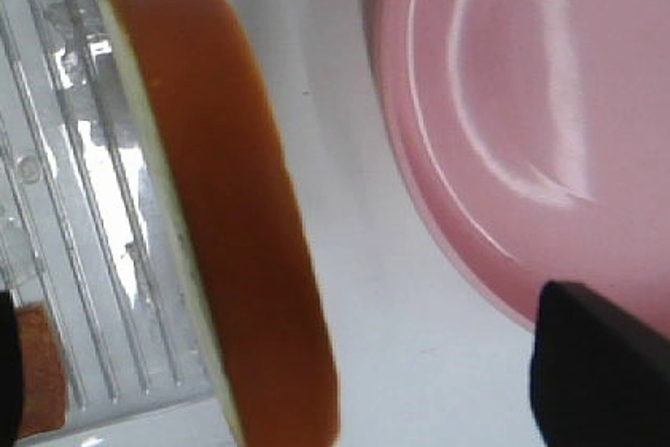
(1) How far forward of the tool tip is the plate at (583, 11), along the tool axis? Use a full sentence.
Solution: The axial distance from the jaws to the plate at (583, 11) is 0.155 m.
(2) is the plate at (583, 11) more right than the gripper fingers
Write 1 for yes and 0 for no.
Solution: 1
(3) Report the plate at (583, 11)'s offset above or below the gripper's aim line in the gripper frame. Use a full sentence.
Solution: Relative to where the jaws point in the wrist view, the plate at (583, 11) is 0.018 m up.
